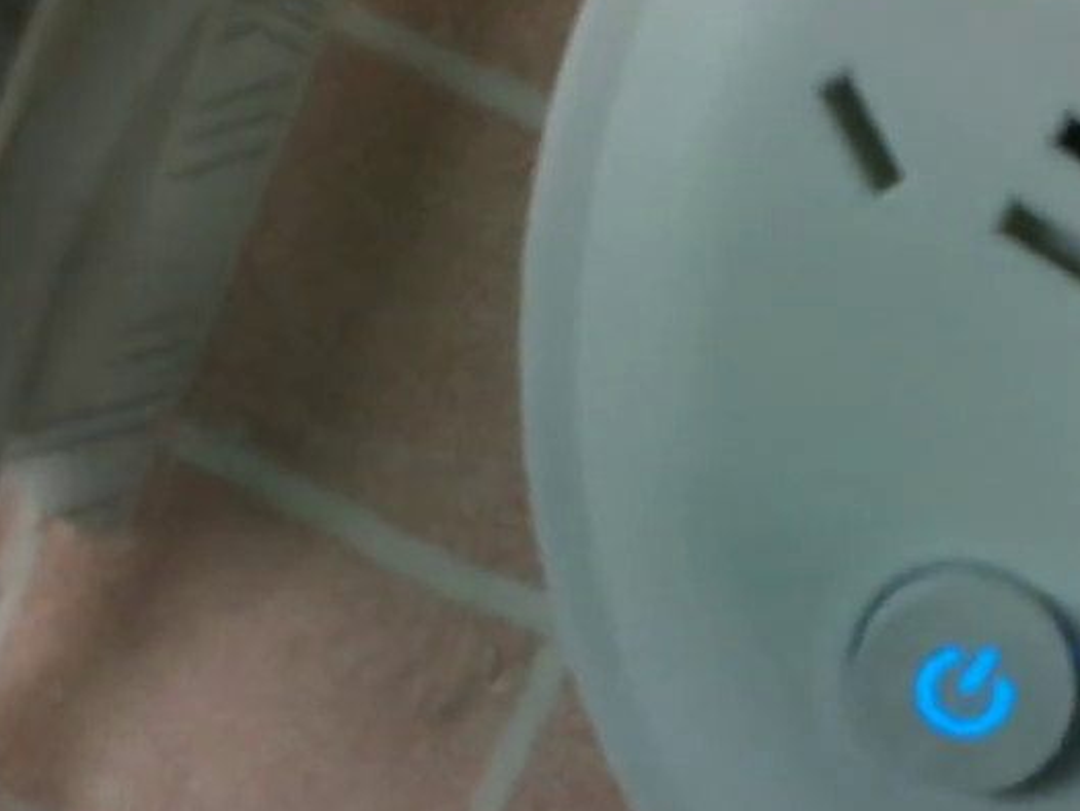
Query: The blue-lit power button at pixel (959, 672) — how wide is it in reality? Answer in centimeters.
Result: approximately 1.5 cm
